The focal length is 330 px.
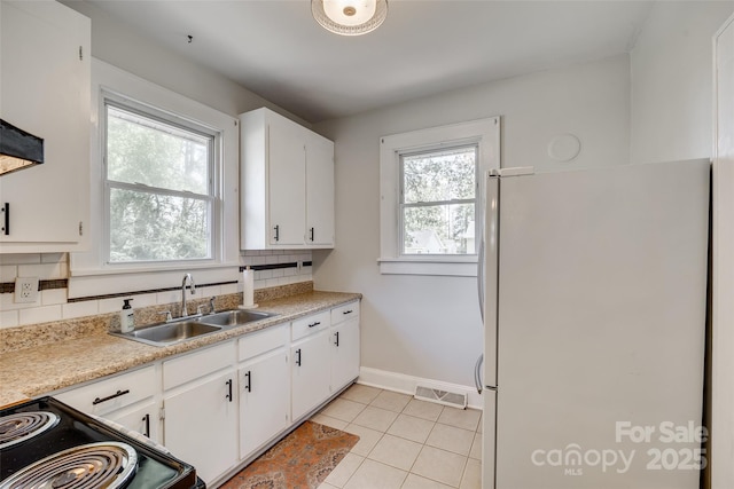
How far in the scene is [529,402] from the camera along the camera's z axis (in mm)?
1287

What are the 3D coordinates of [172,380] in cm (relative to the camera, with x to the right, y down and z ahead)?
(-92, 65, 156)

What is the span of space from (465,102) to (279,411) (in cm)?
273

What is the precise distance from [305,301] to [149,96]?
5.81 feet

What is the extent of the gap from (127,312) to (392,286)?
1974 mm

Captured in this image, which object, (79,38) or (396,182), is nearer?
(79,38)

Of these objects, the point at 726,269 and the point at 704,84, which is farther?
the point at 704,84

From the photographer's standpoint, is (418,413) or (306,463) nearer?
(306,463)

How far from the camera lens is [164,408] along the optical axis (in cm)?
152

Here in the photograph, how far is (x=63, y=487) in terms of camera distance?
0.62 meters

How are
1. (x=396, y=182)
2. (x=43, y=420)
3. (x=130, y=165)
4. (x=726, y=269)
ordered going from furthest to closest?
(x=396, y=182)
(x=130, y=165)
(x=726, y=269)
(x=43, y=420)

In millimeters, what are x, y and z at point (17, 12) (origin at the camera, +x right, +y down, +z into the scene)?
(-1375, -916, 1294)

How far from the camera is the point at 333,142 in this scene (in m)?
3.29

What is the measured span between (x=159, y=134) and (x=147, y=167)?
10.0 inches

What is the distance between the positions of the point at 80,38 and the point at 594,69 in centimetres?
302

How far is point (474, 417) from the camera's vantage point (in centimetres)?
252

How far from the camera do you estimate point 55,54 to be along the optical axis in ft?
4.57

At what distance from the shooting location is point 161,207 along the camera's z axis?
2.17 m

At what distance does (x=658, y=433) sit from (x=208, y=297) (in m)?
2.51

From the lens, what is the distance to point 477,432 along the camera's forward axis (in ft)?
7.63

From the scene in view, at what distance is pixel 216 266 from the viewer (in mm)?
2420

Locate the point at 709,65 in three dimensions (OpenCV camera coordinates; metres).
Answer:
(1.28, -0.67, 1.23)

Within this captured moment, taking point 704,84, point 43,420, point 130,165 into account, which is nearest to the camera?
point 43,420
